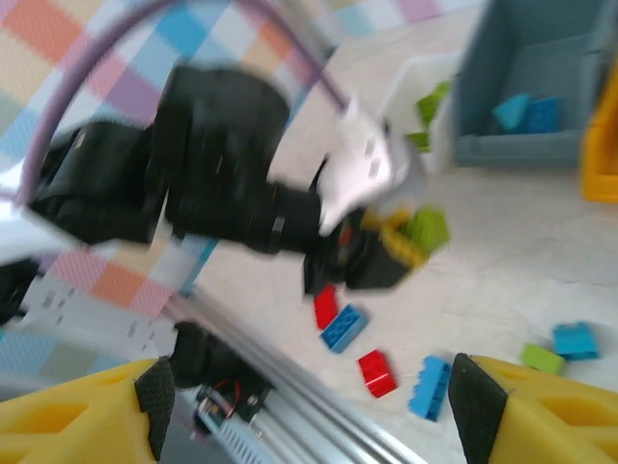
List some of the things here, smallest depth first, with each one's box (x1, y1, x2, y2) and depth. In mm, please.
- blue toy block: [552, 322, 600, 361], 340 mm
- green toy block: [520, 342, 566, 375], 354 mm
- orange plastic bin: [582, 63, 618, 203], 382 mm
- blue toy block: [408, 356, 451, 421], 396 mm
- red toy block: [358, 350, 398, 398], 454 mm
- blue toy block: [521, 98, 561, 134], 470 mm
- blue toy block: [492, 94, 530, 133], 492 mm
- blue toy block: [321, 304, 368, 354], 512 mm
- gray plastic bin: [453, 0, 618, 167], 525 mm
- green toy block: [416, 82, 450, 129], 608 mm
- white plastic bin: [379, 52, 461, 174], 617 mm

